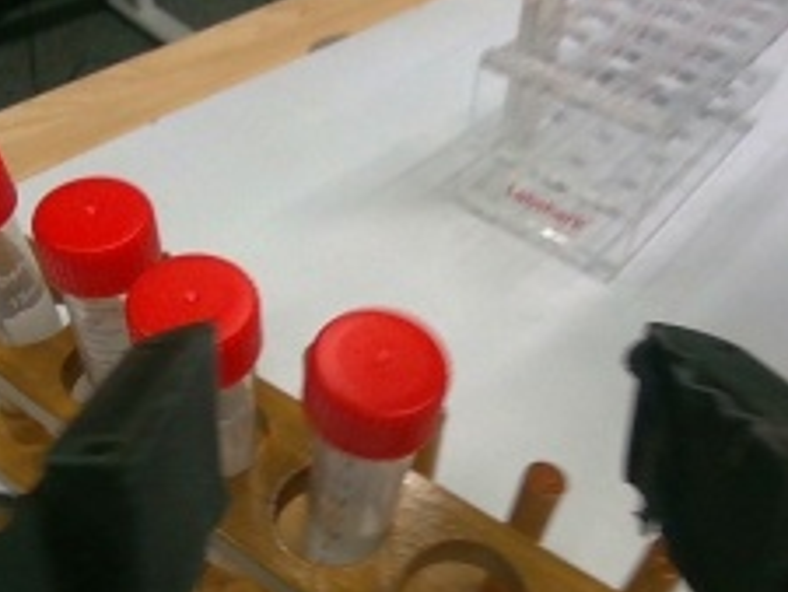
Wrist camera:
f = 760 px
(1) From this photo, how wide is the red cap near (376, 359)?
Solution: 0.8 in
